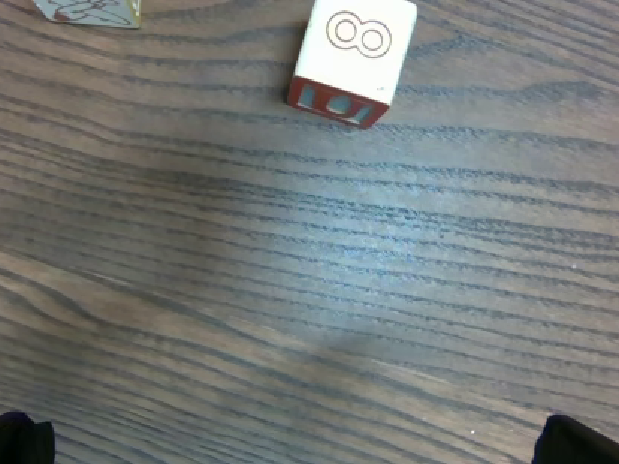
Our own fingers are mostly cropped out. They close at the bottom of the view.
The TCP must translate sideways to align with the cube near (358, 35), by 2.5 cm right.
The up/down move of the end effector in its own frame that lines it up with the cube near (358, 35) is 7.2 cm up.
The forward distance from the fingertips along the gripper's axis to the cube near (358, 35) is 8.7 cm.
